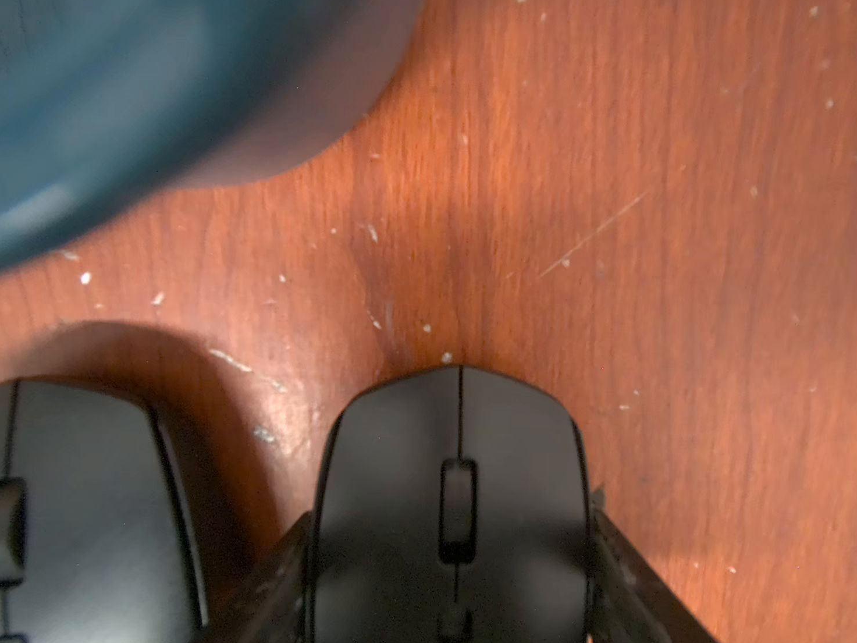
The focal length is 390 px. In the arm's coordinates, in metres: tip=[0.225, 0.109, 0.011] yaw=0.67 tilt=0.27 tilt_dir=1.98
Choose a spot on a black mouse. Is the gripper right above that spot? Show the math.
Black mouse: pixel (61, 534)
Going straight down, the gripper lands at: (464, 538)
Gap right in the picture ≈ -0.073 m
Gap up in the picture ≈ 0.019 m
Picture right, in the arm's axes = (cos(yaw), sin(yaw)) = (cos(0.67), sin(0.67)) = (0.784, 0.621)
Picture up, in the arm's axes = (-sin(yaw), cos(yaw)) = (-0.621, 0.784)
Move = gap right * picture right + gap up * picture up = -0.073 * (0.784, 0.621) + 0.019 * (-0.621, 0.784) = (-0.069, -0.030) m
New position = tip + move = (0.225, 0.109) + (-0.069, -0.030) = (0.156, 0.079) m
Distance to move = sqrt((-0.069)^2 + (-0.030)^2) = 0.075 m
Lined up (within 0.02 m)? 0.075 >= 0.02, so no
